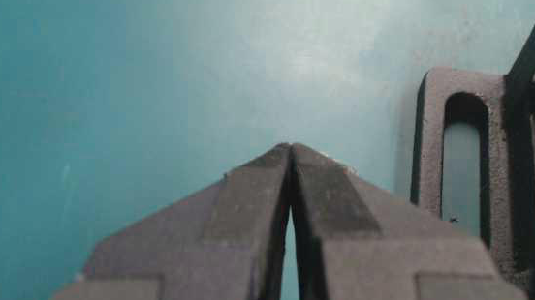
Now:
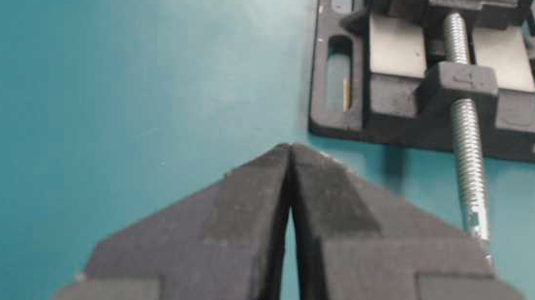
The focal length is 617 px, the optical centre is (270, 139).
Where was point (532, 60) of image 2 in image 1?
out of view
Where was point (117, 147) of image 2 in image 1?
out of view
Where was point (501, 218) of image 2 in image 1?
out of view
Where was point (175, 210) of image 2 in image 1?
on the gripper
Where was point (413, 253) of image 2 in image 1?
on the gripper
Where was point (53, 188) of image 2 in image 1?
out of view
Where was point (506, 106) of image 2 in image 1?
out of view
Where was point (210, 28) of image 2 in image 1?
hidden
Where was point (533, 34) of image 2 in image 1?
out of view
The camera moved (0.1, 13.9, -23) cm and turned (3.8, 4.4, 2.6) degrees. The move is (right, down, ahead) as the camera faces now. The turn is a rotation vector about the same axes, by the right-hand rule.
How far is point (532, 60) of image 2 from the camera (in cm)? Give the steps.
Match in image 1: out of view, so can't triangulate
Estimated depth ≈ 42.1 cm
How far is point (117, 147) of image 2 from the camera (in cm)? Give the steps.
Match in image 1: out of view, so can't triangulate
Estimated depth ≈ 35.5 cm
